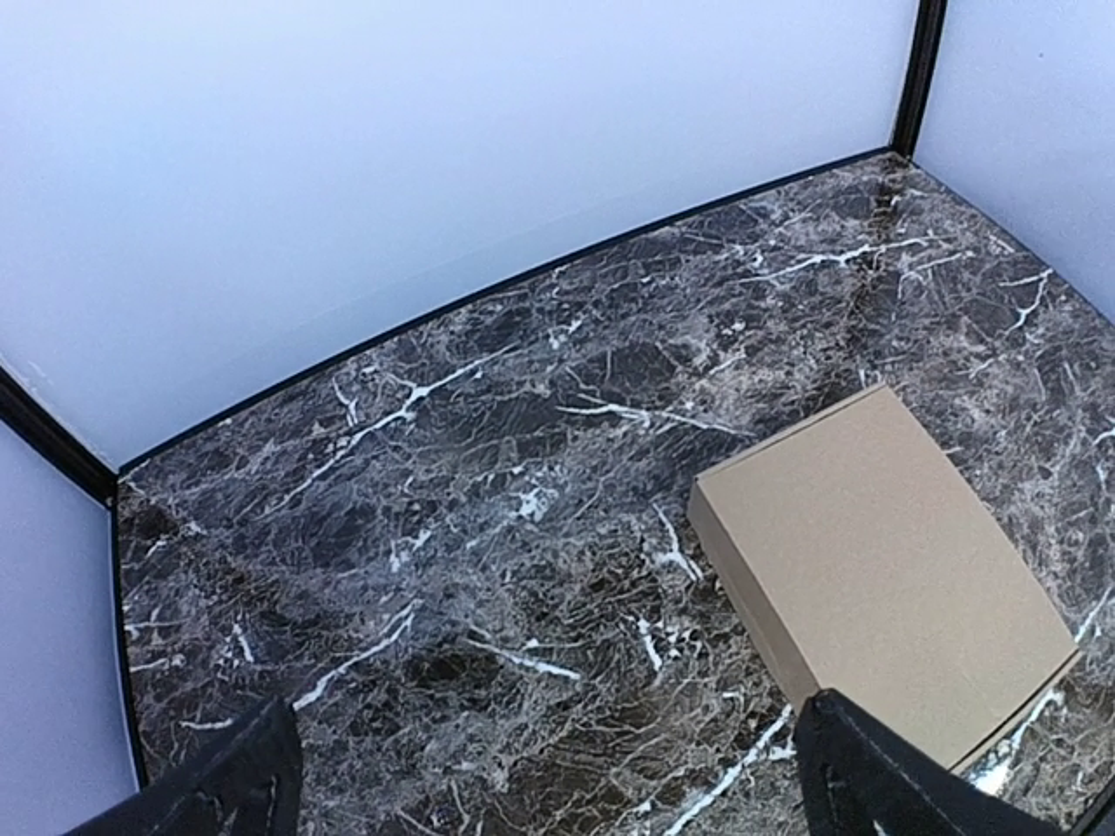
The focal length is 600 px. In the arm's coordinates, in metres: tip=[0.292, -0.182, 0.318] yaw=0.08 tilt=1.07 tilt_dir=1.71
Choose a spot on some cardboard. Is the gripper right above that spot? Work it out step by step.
Cardboard: pixel (877, 584)
Where the gripper would land: (605, 787)
Gap right in the picture: about 0.181 m
Gap up in the picture: about 0.102 m
Picture right, in the arm's axes = (cos(yaw), sin(yaw)) = (cos(0.08), sin(0.08)) = (0.997, 0.080)
Picture up, in the arm's axes = (-sin(yaw), cos(yaw)) = (-0.080, 0.997)
Move = gap right * picture right + gap up * picture up = 0.181 * (0.997, 0.080) + 0.102 * (-0.080, 0.997) = (0.172, 0.116) m
Target = tip + move = (0.292, -0.182) + (0.172, 0.116) = (0.464, -0.066) m
Distance to move = sqrt(0.172^2 + 0.116^2) = 0.207 m
Lined up (within 0.02 m)? 0.207 >= 0.02, so no
